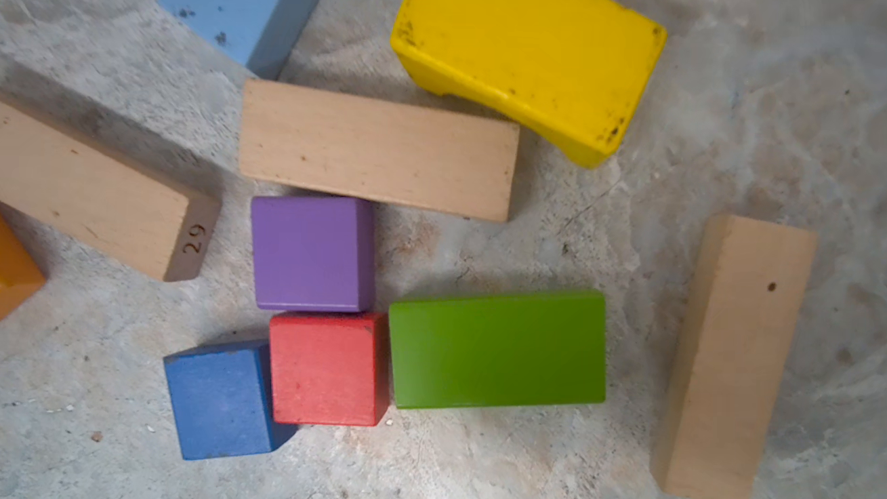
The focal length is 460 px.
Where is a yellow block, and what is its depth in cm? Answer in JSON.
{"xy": [506, 36], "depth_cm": 10.4}
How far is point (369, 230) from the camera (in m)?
0.13
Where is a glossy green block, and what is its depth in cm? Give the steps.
Location: (501, 350)
Opposite edges: (391, 355), (605, 345)
Span in the image = sqrt((605 - 391)^2 + (355 - 345)^2) = 214 px
Actual span ≈ 5.9 cm
Depth = focal length * actual span / span in the image = 460 * 5.9 / 214 = 12.7 cm
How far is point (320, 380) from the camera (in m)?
0.13
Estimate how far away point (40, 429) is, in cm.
15.3
